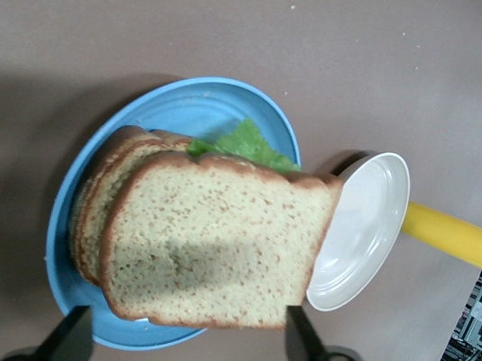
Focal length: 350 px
Question: Relative to the TCP, is the bread slice @ x=213, y=237 off to the right?
a) Yes
b) No
Answer: a

Question: How far is the bread slice @ x=213, y=237 from me, looking through this camera?
a) 431 mm
b) 198 mm
Answer: b

Question: How far away does the blue plate @ x=204, y=107 sit from the point where this was shot?
a) 753 mm
b) 234 mm
c) 420 mm
Answer: b

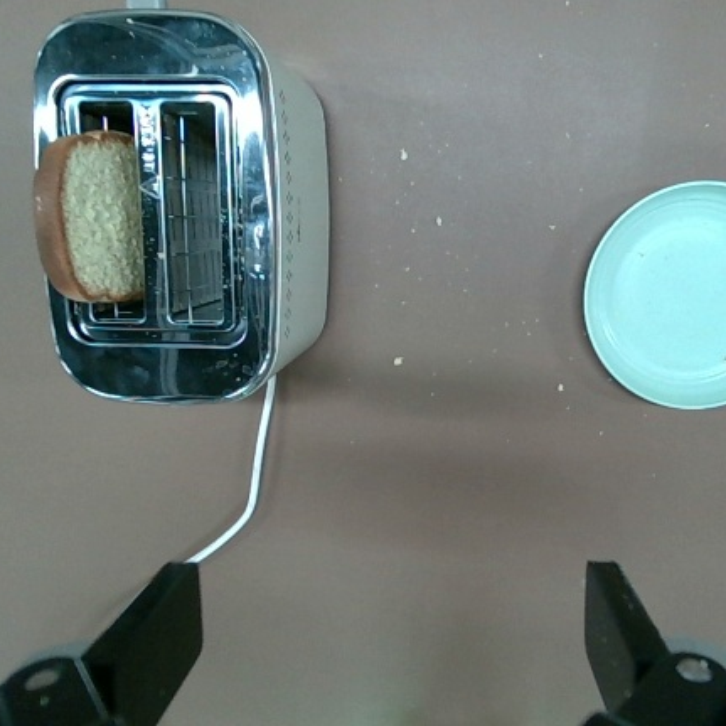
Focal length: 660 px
Question: Relative to the TCP, is the bread slice @ x=88, y=213 off to the right?
a) No
b) Yes
Answer: a

Question: How far is the bread slice @ x=88, y=213 from me, looking through this camera?
a) 384 mm
b) 209 mm
c) 707 mm
Answer: a

Question: How far away does the toaster @ x=226, y=128 sit from the point where this was shot?
a) 397 mm
b) 225 mm
c) 701 mm
Answer: a

